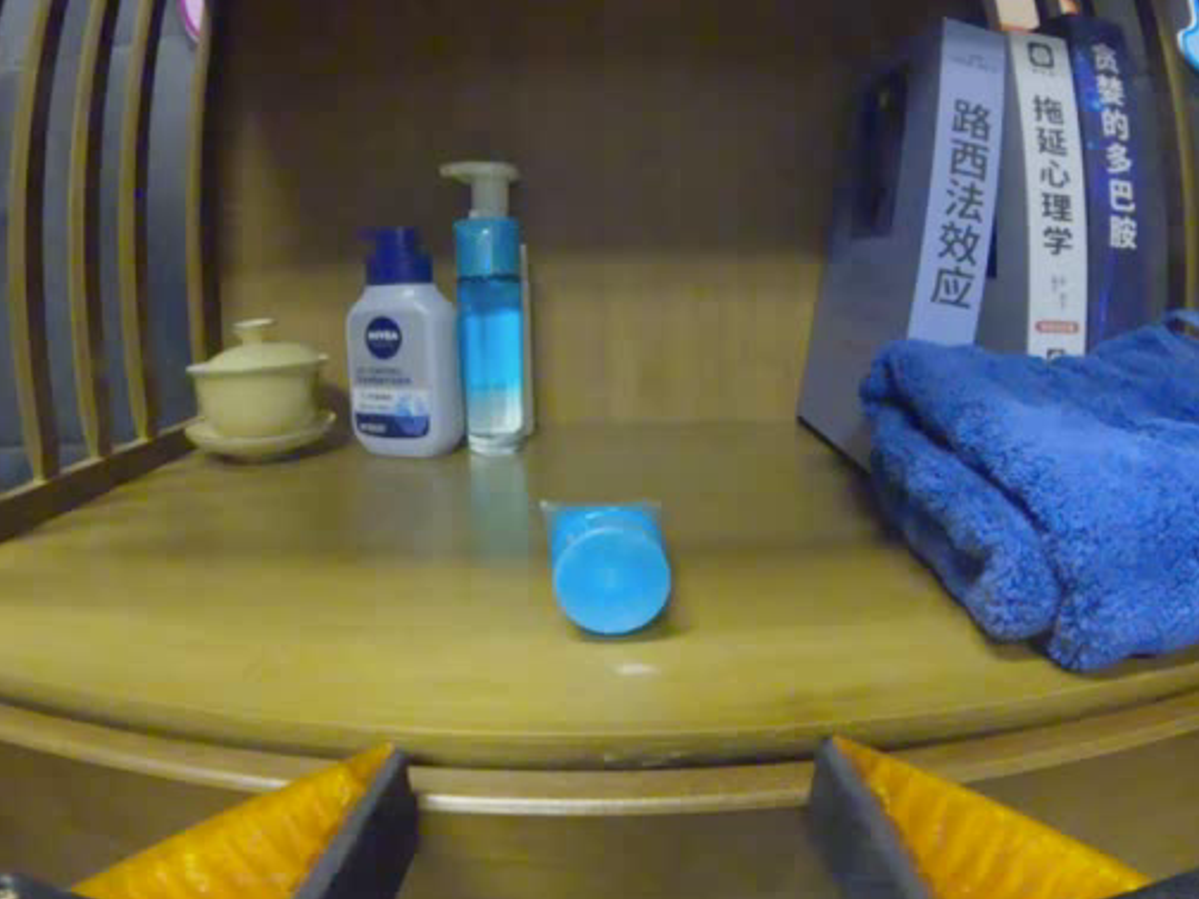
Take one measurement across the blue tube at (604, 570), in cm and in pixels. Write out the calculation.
Real span ≈ 3.1 cm
Opposite edges: (550, 570), (669, 570)
Apparent span = 669 − 550 = 119 px
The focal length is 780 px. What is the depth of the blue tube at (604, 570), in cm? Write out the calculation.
Depth = focal length × real span ÷ apparent span = 780 × 3.1 ÷ 119 = 20.3 cm
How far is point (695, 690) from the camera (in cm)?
17.7
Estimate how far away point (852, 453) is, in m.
0.395
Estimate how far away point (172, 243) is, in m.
0.437
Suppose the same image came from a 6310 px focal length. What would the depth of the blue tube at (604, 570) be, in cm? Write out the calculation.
Depth = focal length × real span ÷ apparent span = 6310 × 3.1 ÷ 119 = 164.4 cm
